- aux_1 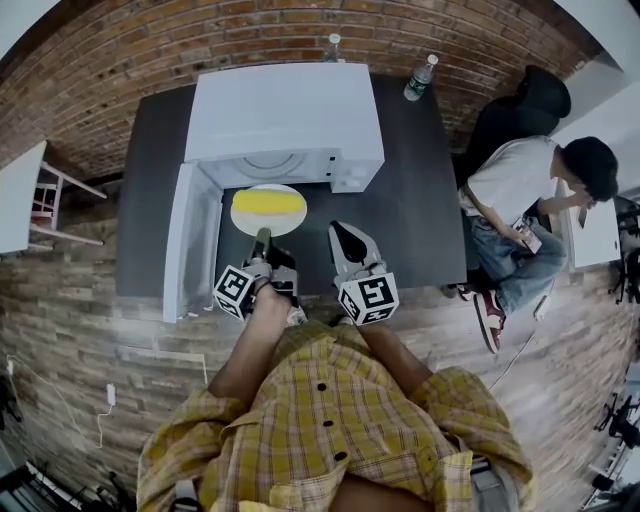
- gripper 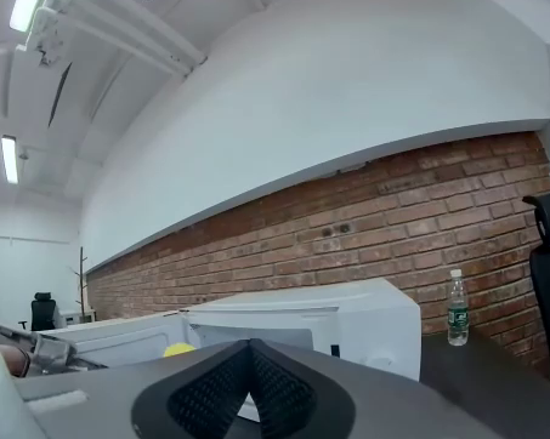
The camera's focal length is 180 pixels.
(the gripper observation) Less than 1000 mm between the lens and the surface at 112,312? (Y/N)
N.

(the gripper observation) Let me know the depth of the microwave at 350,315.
Roughly 193 mm.

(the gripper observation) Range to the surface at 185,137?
Roughly 1088 mm.

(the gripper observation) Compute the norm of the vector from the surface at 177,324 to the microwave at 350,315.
Roughly 347 mm.

